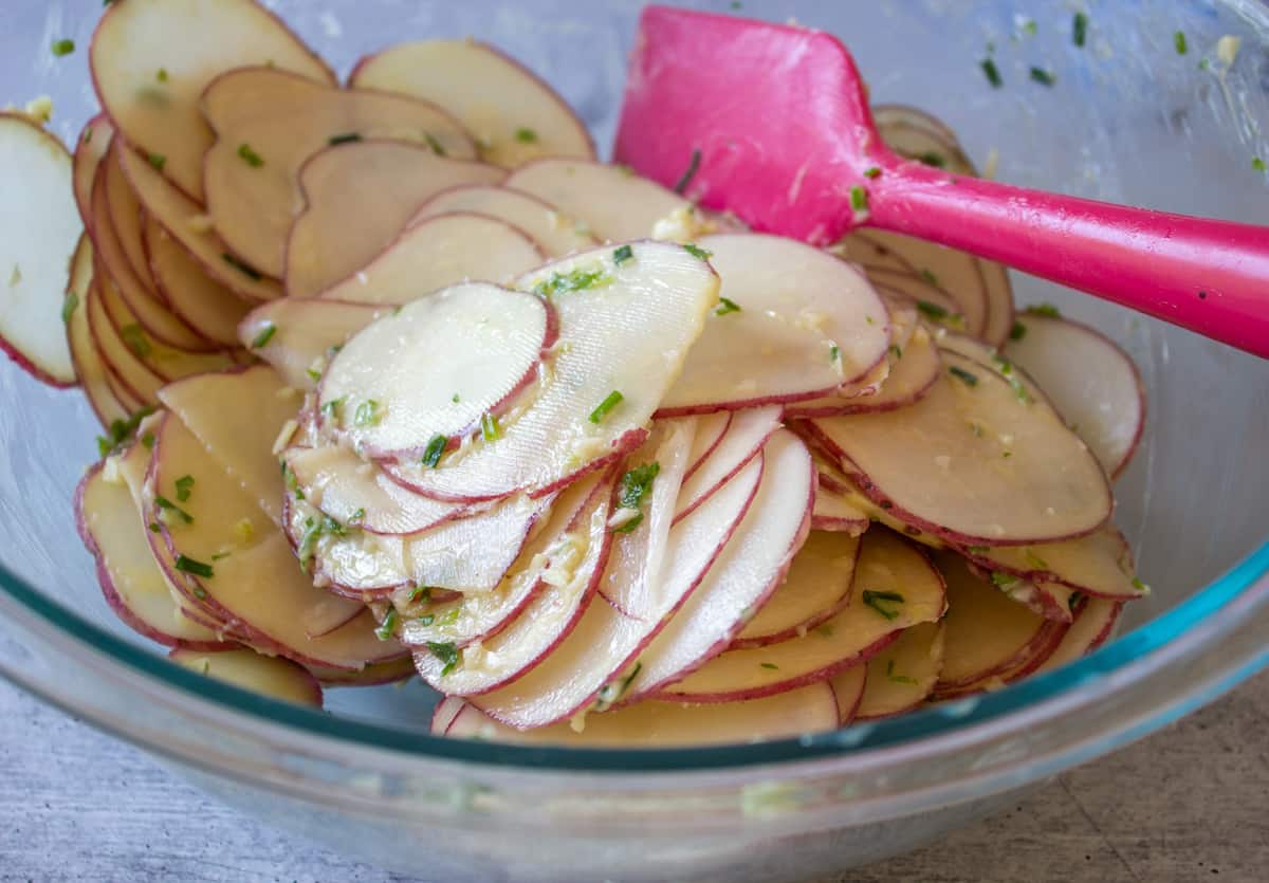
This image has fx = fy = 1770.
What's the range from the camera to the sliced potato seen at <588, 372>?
32cm
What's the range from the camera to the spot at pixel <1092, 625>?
34cm
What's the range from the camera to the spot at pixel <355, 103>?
44cm
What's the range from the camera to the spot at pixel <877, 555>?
33cm
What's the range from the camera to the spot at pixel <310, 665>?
34cm
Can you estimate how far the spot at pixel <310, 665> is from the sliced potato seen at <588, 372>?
8cm
